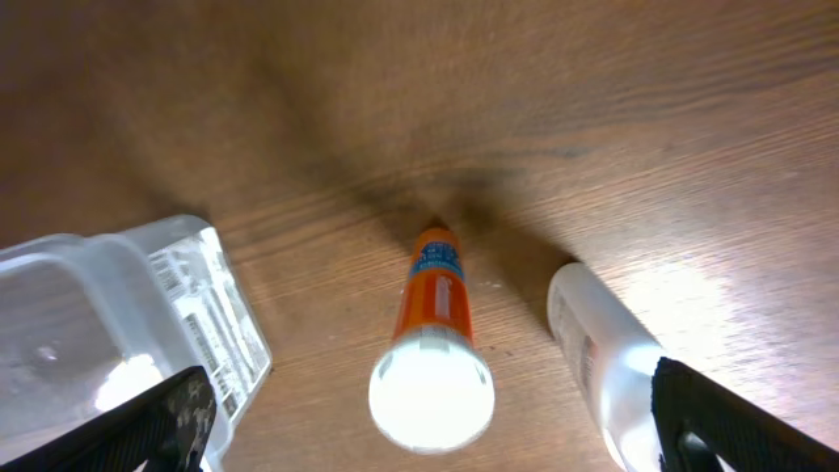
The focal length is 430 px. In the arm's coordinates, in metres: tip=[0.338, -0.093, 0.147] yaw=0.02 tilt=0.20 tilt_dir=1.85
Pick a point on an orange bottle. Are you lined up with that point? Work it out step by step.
Orange bottle: at (433, 392)
Spot straight below the gripper: (427, 267)
Gap right in the image ≈ 0.004 m
Gap up in the image ≈ -0.021 m
Image right, in the arm's axes = (cos(yaw), sin(yaw)) = (cos(0.02), sin(0.02)) = (1.000, 0.020)
Image up, in the arm's axes = (-sin(yaw), cos(yaw)) = (-0.020, 1.000)
Move = gap right × image right + gap up × image up = 0.004 × (1.000, 0.020) + (-0.021) × (-0.020, 1.000) = (0.004, -0.021) m
Target = tip + move = (0.338, -0.093) + (0.004, -0.021) = (0.342, -0.114) m
Length of the move = √(0.004² + (-0.021)²) = 0.021 m
Lined up (within 0.02 m)? 0.021 ≥ 0.02, so no
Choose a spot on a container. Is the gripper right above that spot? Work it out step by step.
Container: at (612, 352)
Spot straight below the gripper: (427, 267)
Gap right in the image ≈ 0.071 m
Gap up in the image ≈ -0.023 m
Image right, in the arm's axes = (cos(yaw), sin(yaw)) = (cos(0.02), sin(0.02)) = (1.000, 0.020)
Image up, in the arm's axes = (-sin(yaw), cos(yaw)) = (-0.020, 1.000)
Move = gap right × image right + gap up × image up = 0.071 × (1.000, 0.020) + (-0.023) × (-0.020, 1.000) = (0.071, -0.022) m
Target = tip + move = (0.338, -0.093) + (0.071, -0.022) = (0.409, -0.115) m
Length of the move = √(0.071² + (-0.022)²) = 0.074 m
Lined up (within 0.02 m)? 0.074 ≥ 0.02, so no
